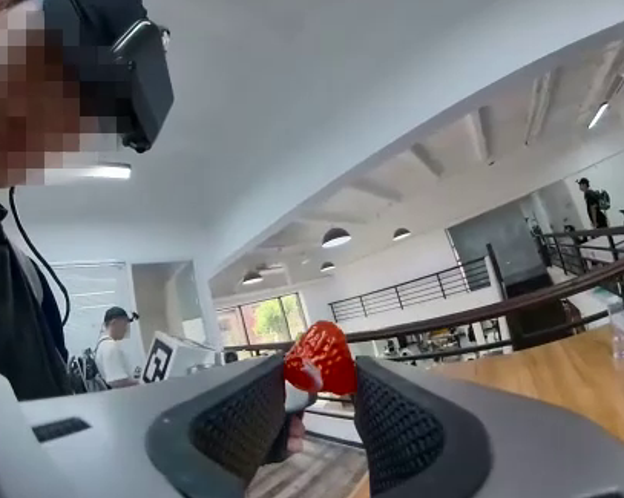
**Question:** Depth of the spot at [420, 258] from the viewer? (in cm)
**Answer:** 630.3 cm

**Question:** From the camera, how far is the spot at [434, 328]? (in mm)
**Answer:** 1329 mm

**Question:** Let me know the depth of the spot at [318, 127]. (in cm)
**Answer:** 181.0 cm

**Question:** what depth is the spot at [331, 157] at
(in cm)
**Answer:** 170.9 cm

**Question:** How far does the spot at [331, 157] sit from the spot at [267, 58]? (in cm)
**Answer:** 134.4 cm

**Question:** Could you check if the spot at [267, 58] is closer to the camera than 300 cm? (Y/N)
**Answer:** Y

